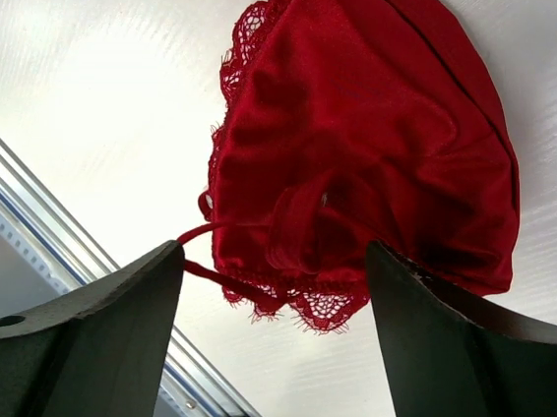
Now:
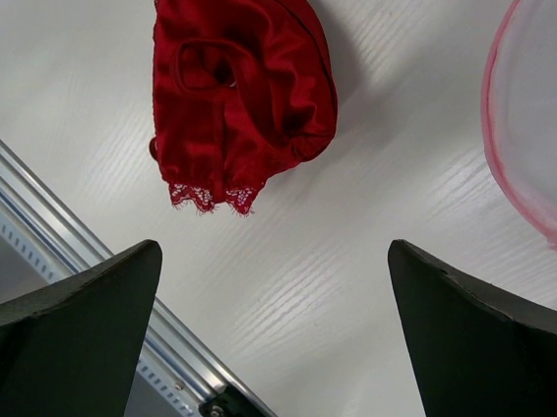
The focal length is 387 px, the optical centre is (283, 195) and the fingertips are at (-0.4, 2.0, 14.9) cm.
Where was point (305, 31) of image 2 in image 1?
[504, 151]
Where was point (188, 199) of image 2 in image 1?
[248, 298]
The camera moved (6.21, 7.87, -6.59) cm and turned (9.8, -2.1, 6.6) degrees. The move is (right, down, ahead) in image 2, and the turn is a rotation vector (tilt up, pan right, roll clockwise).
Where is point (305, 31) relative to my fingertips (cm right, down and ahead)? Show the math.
Same point in image 1: (504, 151)
Lens distortion: small
With the camera's turn undone = (504, 151) rotated by (-9.8, 2.1, -6.6) degrees = (518, 191)
Parallax in x = 518 - 305 = 213 px
Pixels from centre = 518 - 283 = 235 px
Depth = (focal length · move right - pixels from centre · move ahead) / parallax = (387 · 6.21 - 235 · (-6.59)) / 213 = (2403.27 - (-1548.65)) / 213 = 3951.92 / 213 = 18.6 cm
Right of the camera = (x - centre x) · depth / focal length = (305 - 283) · 18.6 / 387 = 1.1 cm
Down from the camera = (y - centre y) · depth / focal length = (31 - 195) · 18.6 / 387 = -7.9 cm
From the fingertips = (right, down, depth) - fingertips = (1.1, -7.9, 18.6) - (-0.4, 2.0, 14.9) = (1.5, -9.9, 3.7) cm
If I closed now, would that point be between the fingertips? no
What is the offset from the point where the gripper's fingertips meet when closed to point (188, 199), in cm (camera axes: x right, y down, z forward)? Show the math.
Same point in image 1: (248, 298)
Lens distortion: small
With the camera's turn undone = (248, 298) rotated by (-9.8, 2.1, -6.6) degrees = (277, 375)
Parallax in y = 375 - 199 = 176 px
Pixels from centre = 375 - 195 = 180 px
Depth = (focal length · move down - pixels from centre · move ahead) / parallax = (387 · 7.87 - 180 · (-6.59)) / 176 = (3045.69 - (-1186.2)) / 176 = 4231.89 / 176 = 24.0 cm
Right of the camera = (x - centre x) · depth / focal length = (188 - 283) · 24.0 / 387 = -5.9 cm
Down from the camera = (y - centre y) · depth / focal length = (199 - 195) · 24.0 / 387 = 0.2 cm
From the fingertips = (right, down, depth) - fingertips = (-5.9, 0.2, 24.0) - (-0.4, 2.0, 14.9) = (-5.5, -1.8, 9.1) cm
If I closed now, would that point be between the fingertips? no
